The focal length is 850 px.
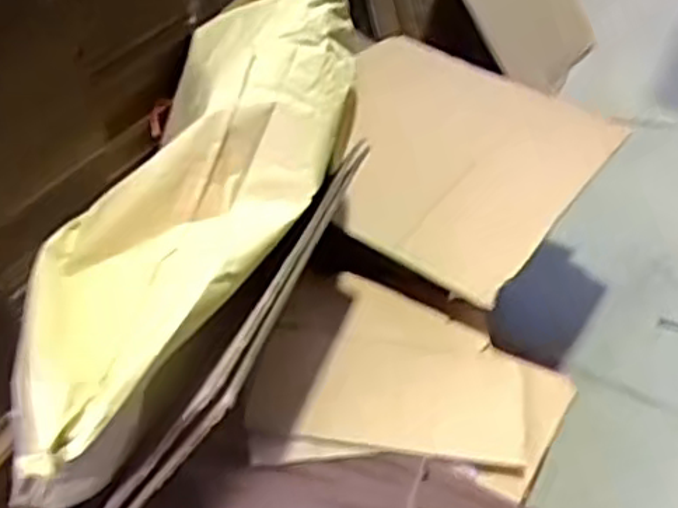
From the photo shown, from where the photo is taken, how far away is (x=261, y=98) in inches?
37.14

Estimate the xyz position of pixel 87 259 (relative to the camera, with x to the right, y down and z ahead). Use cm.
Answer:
(-28.0, 0.6, 93.6)

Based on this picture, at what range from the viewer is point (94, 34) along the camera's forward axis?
1.081 metres

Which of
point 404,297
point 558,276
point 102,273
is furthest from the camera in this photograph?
point 558,276

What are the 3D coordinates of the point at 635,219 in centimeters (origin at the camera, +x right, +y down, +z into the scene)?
(64.3, -7.6, 186.6)

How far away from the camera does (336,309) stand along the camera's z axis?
1233mm

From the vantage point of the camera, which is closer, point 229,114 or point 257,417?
point 229,114

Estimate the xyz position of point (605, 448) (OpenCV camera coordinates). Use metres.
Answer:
(0.421, 0.307, 1.362)

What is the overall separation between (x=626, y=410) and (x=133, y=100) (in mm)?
955

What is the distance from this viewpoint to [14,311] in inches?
37.83

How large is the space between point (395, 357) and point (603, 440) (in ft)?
1.529

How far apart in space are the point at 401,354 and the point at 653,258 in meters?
1.010

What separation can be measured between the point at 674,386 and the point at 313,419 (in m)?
0.765

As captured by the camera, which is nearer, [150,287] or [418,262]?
[150,287]

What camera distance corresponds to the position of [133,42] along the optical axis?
111.8 centimetres

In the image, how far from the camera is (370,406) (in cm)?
109.7

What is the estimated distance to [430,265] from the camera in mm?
1254

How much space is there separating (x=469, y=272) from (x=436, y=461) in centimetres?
39.3

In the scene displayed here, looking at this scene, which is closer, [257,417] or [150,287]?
[150,287]

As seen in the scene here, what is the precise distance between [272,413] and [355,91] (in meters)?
0.500

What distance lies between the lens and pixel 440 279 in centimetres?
128.0

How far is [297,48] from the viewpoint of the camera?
3.172ft

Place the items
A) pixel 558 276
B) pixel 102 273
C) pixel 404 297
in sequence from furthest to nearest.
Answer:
pixel 558 276, pixel 404 297, pixel 102 273
